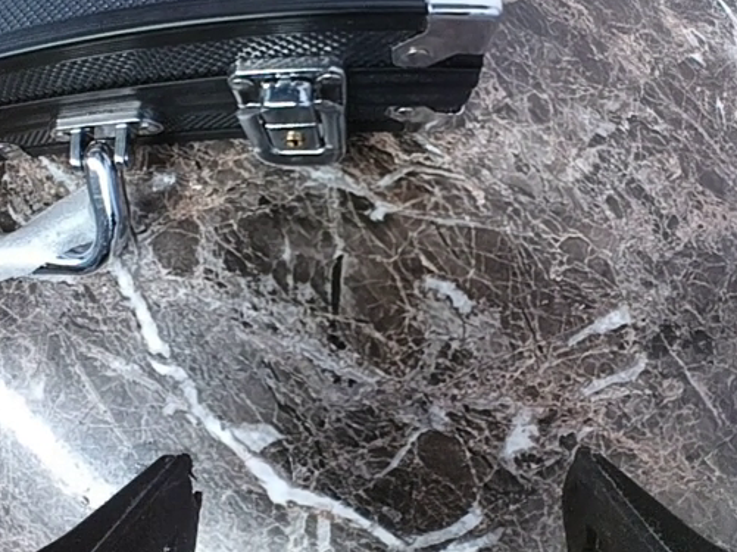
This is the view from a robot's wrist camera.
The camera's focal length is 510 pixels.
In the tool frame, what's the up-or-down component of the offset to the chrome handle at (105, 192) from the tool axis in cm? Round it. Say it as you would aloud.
Up by four centimetres
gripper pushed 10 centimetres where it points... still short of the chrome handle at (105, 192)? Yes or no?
No
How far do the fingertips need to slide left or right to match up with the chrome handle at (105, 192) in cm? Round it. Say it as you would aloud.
Left by eight centimetres
